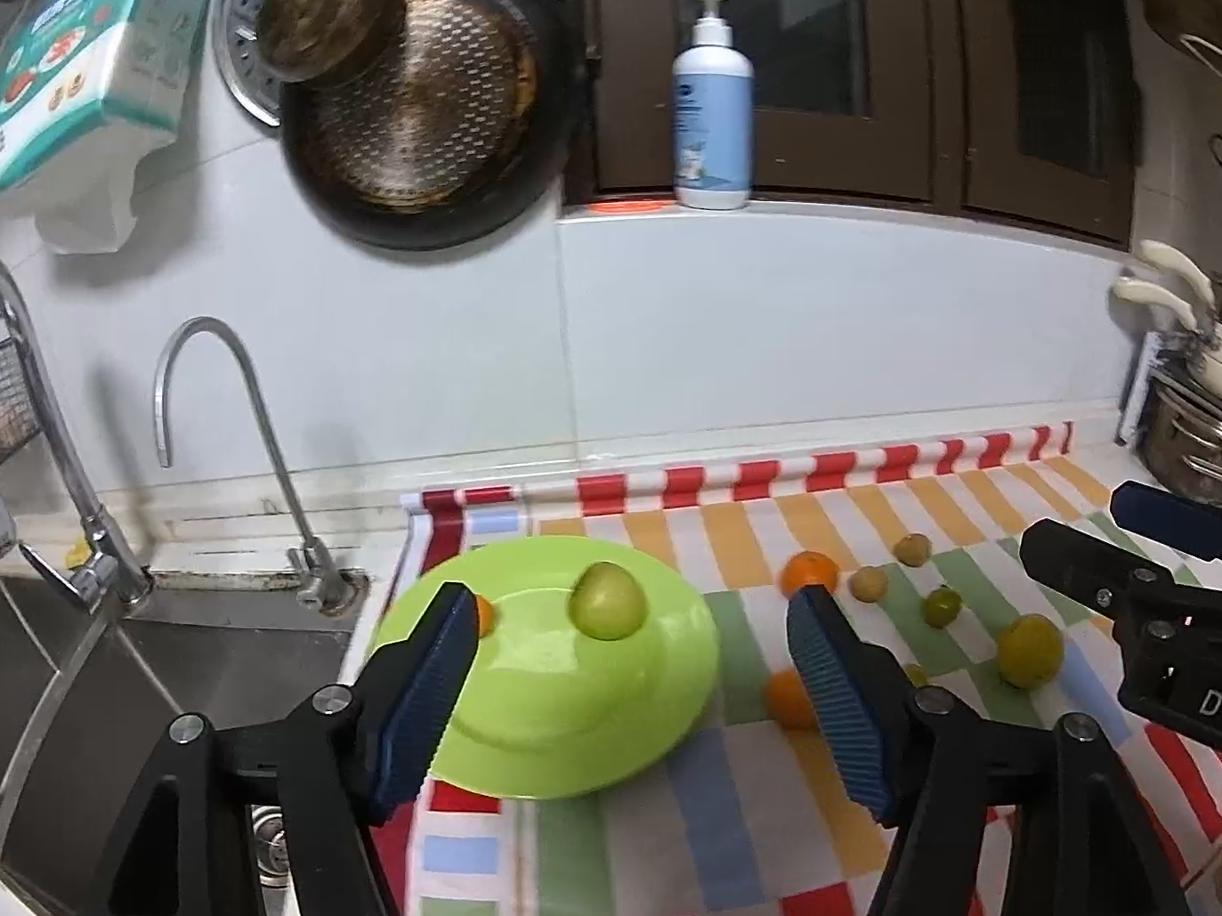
Is the green fruit seen at (x=609, y=601) less than 20 mm wide?
Answer: nope
On screen, must the green fruit seen at (x=609, y=601) move down or up to reach the striped cloth seen at (x=729, y=808)?
Answer: down
How far should the lime-green plate seen at (x=551, y=737) move left/right, up/down and forward/back, in the camera's frame, to reach where the green fruit seen at (x=609, y=601) is? In millimetres, please.
Answer: right by 31; up by 68; forward by 53
